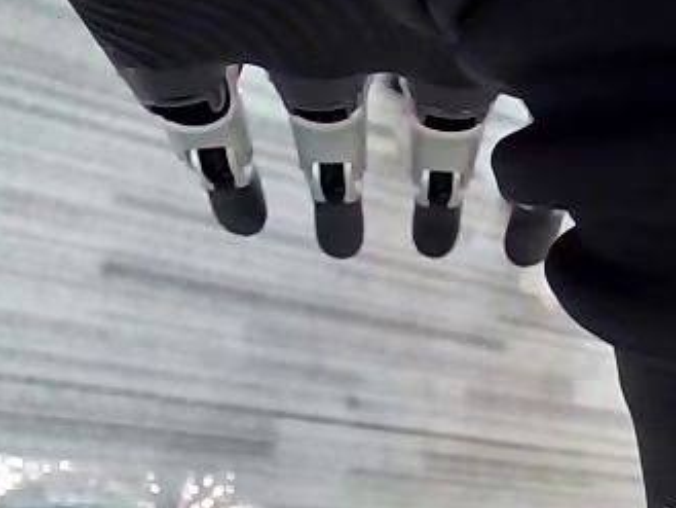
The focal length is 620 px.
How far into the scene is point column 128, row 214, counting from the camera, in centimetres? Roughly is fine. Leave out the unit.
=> 61
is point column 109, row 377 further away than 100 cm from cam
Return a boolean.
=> False
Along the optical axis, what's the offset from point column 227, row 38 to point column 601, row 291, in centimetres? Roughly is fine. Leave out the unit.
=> -5
